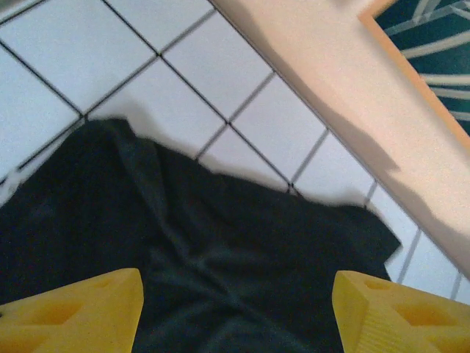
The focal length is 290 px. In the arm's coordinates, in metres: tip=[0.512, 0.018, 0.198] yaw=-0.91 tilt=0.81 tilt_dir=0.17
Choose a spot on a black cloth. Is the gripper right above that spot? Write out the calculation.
Black cloth: at (237, 257)
Where the gripper would land: (145, 260)
Offset right in the image: about 0.085 m
Offset up in the image: about 0.001 m
Image right, in the arm's axes = (cos(yaw), sin(yaw)) = (cos(-0.91), sin(-0.91)) = (0.614, -0.790)
Image up, in the arm's axes = (-sin(yaw), cos(yaw)) = (0.790, 0.614)
Move = offset right * image right + offset up * image up = 0.085 * (0.614, -0.790) + 0.001 * (0.790, 0.614) = (0.053, -0.067) m
Goal = tip + move = (0.512, 0.018) + (0.053, -0.067) = (0.565, -0.049) m
Distance to move = sqrt(0.053^2 + (-0.067)^2) = 0.085 m
Lined up (within 0.02 m)? 0.085 >= 0.02, so no
